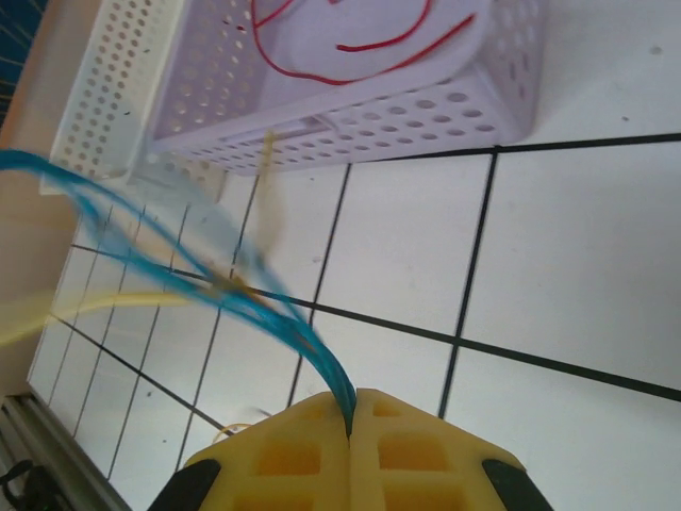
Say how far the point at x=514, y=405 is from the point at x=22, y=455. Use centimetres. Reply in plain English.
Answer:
The Euclidean distance from the point at x=514, y=405 to the point at x=22, y=455 measures 61.2 centimeters.
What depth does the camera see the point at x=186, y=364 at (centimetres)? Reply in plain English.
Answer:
Relative to the camera, the point at x=186, y=364 sits at a depth of 34.6 centimeters.
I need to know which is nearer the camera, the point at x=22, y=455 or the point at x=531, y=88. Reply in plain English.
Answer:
Looking at the point at x=22, y=455 and the point at x=531, y=88, the camera sits closer to the point at x=531, y=88.
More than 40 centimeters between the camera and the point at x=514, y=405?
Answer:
No
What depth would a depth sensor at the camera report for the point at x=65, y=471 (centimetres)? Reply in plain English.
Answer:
From the viewpoint of this photo, the point at x=65, y=471 is 43.9 centimeters away.
